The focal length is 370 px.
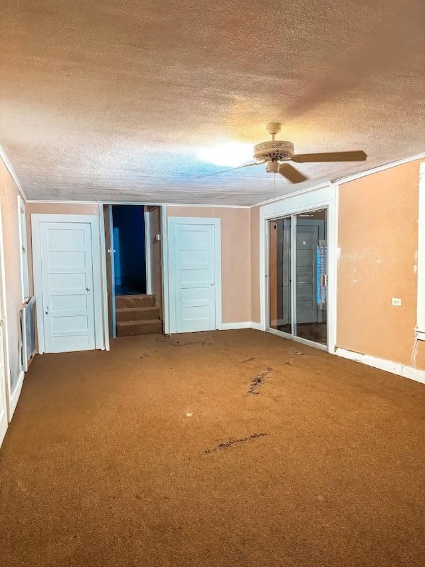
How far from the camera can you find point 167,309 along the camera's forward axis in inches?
252

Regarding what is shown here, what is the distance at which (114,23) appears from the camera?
149 centimetres

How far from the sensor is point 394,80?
2.03 meters

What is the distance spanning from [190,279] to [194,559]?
16.7 ft

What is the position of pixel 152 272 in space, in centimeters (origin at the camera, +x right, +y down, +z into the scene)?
(-127, -23, 772)

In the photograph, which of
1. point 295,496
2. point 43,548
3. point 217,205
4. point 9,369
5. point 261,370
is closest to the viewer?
point 43,548

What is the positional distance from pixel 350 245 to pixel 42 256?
432 centimetres

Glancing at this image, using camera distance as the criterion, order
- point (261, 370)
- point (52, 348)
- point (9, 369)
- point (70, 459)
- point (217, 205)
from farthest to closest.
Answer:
point (217, 205)
point (52, 348)
point (261, 370)
point (9, 369)
point (70, 459)

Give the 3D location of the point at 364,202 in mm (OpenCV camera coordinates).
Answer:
(1794, -950, 4305)

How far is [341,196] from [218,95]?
2976 mm

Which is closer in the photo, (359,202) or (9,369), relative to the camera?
(9,369)

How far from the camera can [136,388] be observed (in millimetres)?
3771

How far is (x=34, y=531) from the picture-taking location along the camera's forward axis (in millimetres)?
1782

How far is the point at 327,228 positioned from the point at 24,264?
410cm

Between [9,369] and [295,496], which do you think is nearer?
[295,496]

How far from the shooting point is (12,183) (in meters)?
3.94

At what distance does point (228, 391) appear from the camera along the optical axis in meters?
3.64

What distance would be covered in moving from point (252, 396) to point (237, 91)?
2.60 meters

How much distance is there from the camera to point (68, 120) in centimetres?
248

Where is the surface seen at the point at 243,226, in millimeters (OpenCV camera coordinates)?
(574, -1069, 6805)

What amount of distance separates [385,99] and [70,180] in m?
3.35

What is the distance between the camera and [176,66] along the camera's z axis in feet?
6.00

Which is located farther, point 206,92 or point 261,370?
point 261,370
